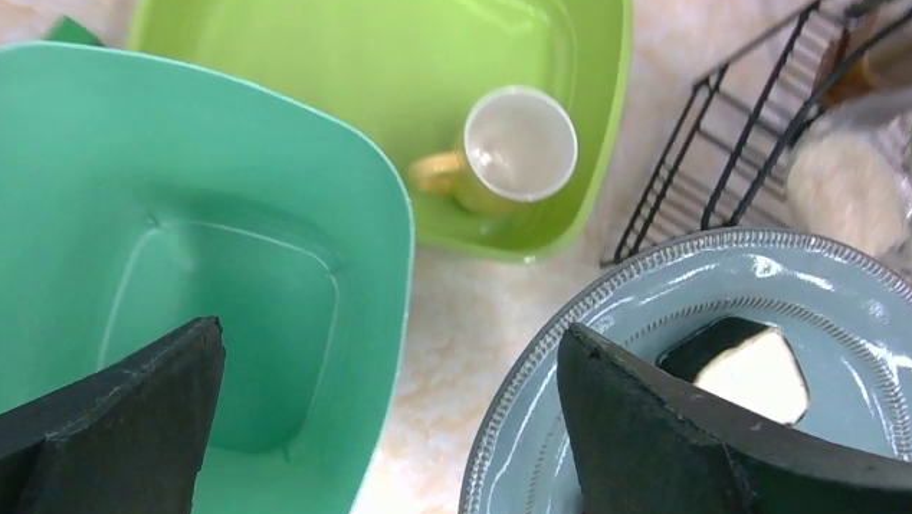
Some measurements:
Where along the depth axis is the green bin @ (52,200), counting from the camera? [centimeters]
35.5 centimeters
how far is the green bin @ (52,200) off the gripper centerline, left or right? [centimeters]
Left by 19.1 centimeters
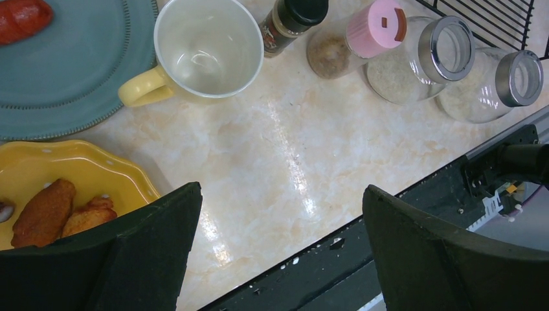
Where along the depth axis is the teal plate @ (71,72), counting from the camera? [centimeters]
25.5 centimeters
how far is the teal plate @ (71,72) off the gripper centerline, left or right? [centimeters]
Left by 19.2 centimeters
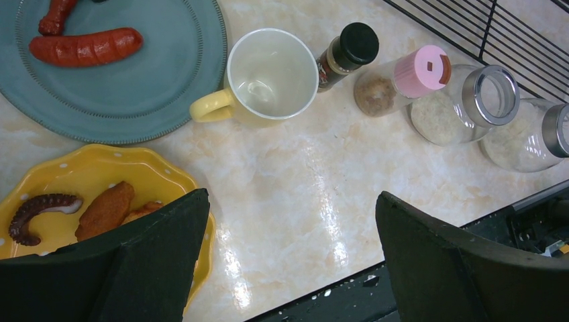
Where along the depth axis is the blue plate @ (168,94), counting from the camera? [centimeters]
31.1 centimeters
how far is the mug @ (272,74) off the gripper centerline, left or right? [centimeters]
Left by 1.9 centimeters
